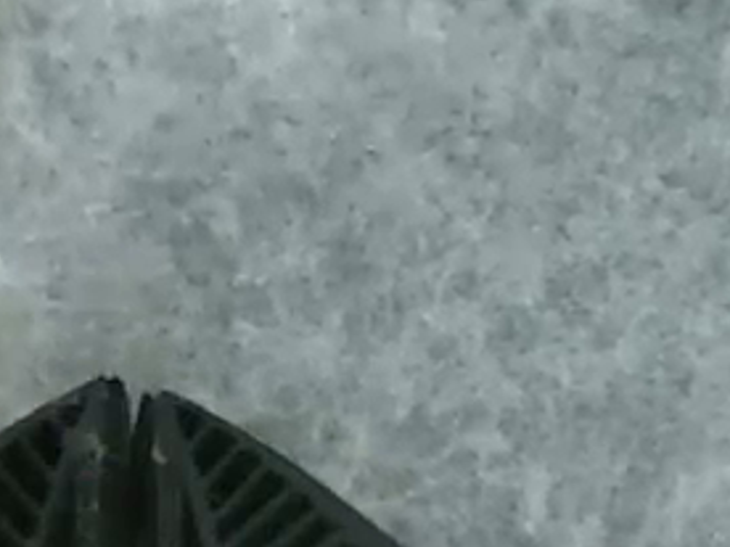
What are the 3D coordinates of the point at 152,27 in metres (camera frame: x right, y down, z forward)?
(-0.022, -0.025, 0.121)

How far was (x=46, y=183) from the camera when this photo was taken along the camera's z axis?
4.73 inches

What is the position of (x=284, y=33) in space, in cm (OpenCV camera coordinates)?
(-0.8, -2.5, 12.4)

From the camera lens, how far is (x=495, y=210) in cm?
13.0

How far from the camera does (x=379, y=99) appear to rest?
0.126 meters

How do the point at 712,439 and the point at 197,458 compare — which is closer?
the point at 197,458

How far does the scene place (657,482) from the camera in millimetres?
137

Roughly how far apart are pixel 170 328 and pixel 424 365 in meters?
0.028

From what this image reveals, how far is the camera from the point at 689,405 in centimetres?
13.6

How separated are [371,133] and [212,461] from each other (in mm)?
38

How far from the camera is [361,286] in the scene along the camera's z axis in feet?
0.420

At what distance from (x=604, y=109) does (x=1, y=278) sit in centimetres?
6.7

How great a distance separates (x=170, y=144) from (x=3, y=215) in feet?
0.062

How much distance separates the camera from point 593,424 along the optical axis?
0.441ft

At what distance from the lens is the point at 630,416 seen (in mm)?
135

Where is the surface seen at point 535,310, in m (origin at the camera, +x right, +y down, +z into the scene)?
(0.018, 0.004, 0.132)

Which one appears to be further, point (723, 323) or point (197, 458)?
point (723, 323)

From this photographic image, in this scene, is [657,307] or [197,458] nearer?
[197,458]

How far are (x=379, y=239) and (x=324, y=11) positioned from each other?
0.081 ft

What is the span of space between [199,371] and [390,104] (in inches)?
1.37

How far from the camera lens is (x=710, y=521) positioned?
138mm
